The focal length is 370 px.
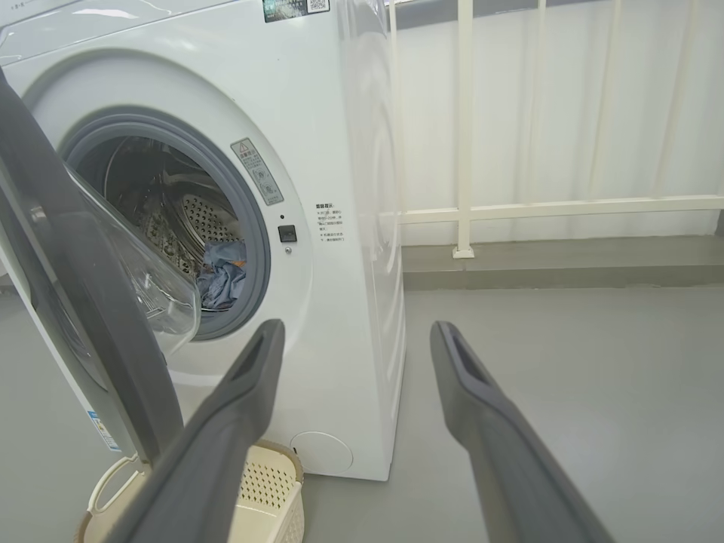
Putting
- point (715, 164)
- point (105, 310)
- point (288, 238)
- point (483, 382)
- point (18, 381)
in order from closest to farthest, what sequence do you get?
point (483, 382) → point (105, 310) → point (288, 238) → point (18, 381) → point (715, 164)

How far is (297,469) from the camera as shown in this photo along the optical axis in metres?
0.508

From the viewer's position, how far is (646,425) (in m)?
0.696

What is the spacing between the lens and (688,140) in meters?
1.180

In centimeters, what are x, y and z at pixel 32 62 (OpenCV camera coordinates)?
(-39.1, -24.9, 42.4)

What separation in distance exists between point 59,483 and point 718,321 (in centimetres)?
162.1

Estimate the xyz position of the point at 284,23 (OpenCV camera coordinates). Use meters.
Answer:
(-0.075, -0.238, 0.366)

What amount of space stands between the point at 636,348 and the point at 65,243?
3.701 ft

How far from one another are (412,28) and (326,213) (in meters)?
1.095

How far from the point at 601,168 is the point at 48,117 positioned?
1452 mm

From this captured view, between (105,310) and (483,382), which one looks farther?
(105,310)

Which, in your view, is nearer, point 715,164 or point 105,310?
point 105,310

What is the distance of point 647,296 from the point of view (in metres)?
1.133

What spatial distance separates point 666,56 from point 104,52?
142.9cm

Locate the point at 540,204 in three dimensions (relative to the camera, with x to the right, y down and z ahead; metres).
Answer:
(0.608, -0.227, 1.311)

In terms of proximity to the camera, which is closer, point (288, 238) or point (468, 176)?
point (288, 238)

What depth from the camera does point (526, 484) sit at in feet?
0.195

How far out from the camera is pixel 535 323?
107.0 cm

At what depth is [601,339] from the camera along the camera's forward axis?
0.966m

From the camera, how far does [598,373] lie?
2.782 feet

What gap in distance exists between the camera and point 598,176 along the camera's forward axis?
128.6 centimetres

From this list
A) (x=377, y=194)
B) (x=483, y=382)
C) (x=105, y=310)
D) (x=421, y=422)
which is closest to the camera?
(x=483, y=382)

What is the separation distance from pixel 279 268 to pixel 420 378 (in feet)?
1.765
